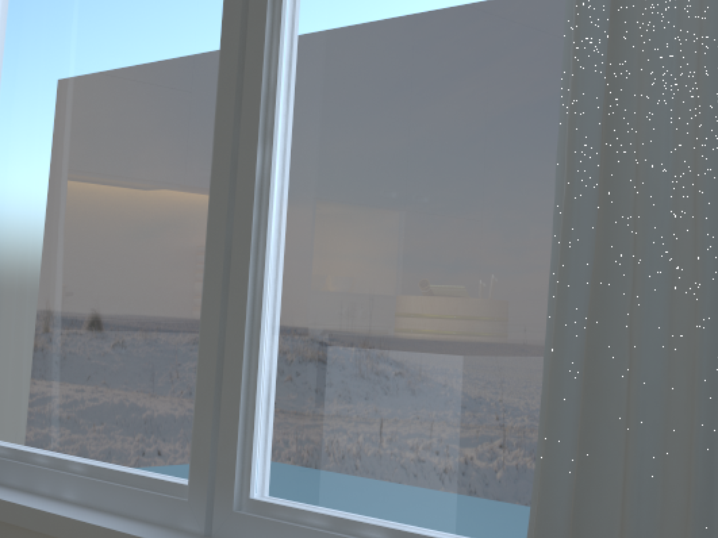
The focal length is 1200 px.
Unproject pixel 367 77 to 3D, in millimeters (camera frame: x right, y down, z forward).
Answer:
(16, -382, 2375)

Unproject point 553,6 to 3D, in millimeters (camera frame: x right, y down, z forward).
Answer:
(339, -459, 2045)

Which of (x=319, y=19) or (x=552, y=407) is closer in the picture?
(x=552, y=407)

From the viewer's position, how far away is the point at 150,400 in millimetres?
2820

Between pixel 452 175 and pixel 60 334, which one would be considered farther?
pixel 60 334

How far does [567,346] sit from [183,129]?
1344mm

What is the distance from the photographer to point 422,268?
7.33ft

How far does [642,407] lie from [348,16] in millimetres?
1142

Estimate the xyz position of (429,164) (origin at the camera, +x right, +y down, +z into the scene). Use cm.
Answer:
(13, -20, 224)

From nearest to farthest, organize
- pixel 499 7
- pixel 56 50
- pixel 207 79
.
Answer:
1. pixel 499 7
2. pixel 207 79
3. pixel 56 50

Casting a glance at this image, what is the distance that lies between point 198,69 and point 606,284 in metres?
1.40

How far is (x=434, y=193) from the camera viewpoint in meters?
2.22

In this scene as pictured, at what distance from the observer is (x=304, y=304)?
246cm

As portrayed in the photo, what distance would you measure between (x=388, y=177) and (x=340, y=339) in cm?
33

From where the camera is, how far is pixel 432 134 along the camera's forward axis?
224 cm

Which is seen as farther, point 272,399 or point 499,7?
point 272,399

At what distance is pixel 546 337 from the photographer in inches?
73.0

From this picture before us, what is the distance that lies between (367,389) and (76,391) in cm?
102

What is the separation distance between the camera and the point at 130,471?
286 cm

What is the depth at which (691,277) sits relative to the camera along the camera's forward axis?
1586 mm

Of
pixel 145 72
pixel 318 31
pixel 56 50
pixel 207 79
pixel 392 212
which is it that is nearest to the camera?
pixel 392 212

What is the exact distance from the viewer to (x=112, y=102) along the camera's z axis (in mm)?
3035

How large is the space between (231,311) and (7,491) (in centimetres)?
92
